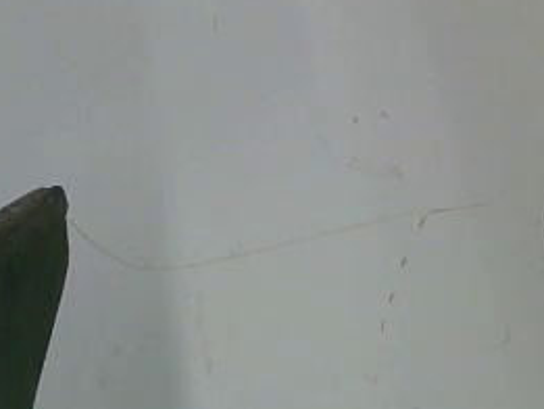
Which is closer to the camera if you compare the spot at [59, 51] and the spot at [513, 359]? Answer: spot at [513, 359]
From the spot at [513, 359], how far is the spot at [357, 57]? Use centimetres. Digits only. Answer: 14.3
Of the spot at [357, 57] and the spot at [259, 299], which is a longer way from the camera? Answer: spot at [357, 57]
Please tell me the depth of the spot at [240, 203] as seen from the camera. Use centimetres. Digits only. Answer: 32.4
